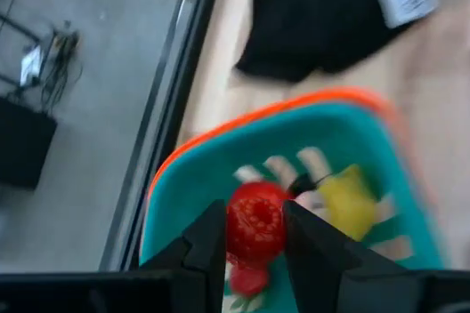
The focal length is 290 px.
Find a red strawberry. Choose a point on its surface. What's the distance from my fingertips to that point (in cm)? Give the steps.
Where the fingertips would meet: pixel (253, 213), depth: about 11.0 cm
Red strawberry: pixel (255, 221), depth: about 10.5 cm
Forward = object depth - fingertip depth = 10.5 - 11.0 = -0.5 cm
Right of the fingertips: about 0.0 cm
Down from the fingertips: about 0.2 cm
Total distance = sqrt(forward^2 + right^2 + down^2) = sqrt((-0.5)^2 + 0.0^2 + 0.2^2) = 0.5 cm
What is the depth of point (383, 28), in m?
0.254
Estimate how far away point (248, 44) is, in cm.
32.9
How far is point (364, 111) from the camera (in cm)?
16.8
